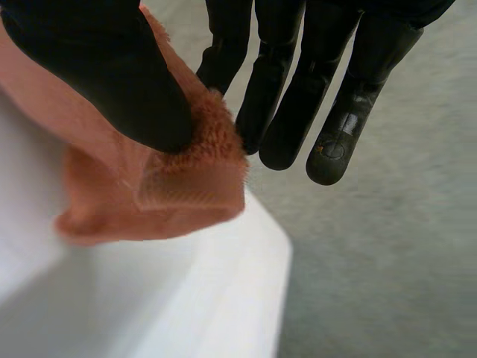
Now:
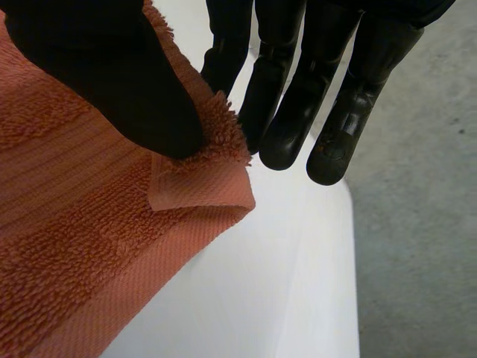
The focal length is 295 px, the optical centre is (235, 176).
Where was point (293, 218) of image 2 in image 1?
[231, 257]
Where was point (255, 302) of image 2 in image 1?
[196, 297]
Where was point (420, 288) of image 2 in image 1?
[359, 321]
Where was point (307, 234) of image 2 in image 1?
[242, 268]
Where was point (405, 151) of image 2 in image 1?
[325, 211]
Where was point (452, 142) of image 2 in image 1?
[354, 203]
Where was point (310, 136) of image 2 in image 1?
[258, 203]
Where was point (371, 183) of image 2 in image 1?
[306, 236]
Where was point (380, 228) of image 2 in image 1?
[319, 271]
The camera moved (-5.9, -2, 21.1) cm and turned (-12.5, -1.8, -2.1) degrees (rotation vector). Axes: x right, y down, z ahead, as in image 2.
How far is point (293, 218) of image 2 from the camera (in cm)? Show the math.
In image 1: (231, 257)
Lens distortion: small
Corrected for the turn = (231, 257) rotated by (12.5, 1.8, 2.1) degrees = (239, 191)
Parallax in x = 239 - 293 = -54 px
Pixels from centre = 239 - 235 = 4 px
Depth = (focal length * move right - pixels from centre * move ahead) / parallax = (295 * (-5.9) - 4 * 21.1) / (-54) = (-1740.5 - 84.4) / (-54) = -1824.9 / (-54) = 33.8 cm
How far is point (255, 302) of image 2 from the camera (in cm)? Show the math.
In image 1: (196, 297)
Lens distortion: small
Corrected for the turn = (196, 297) rotated by (12.5, 1.8, 2.1) degrees = (205, 225)
Parallax in y = 225 - 302 = -77 px
Pixels from centre = 225 - 176 = 49 px
Depth = (focal length * move down - pixels from centre * move ahead) / parallax = (295 * (-2) - 49 * 21.1) / (-77) = (-590 - 1033.9) / (-77) = -1623.9 / (-77) = 21.1 cm
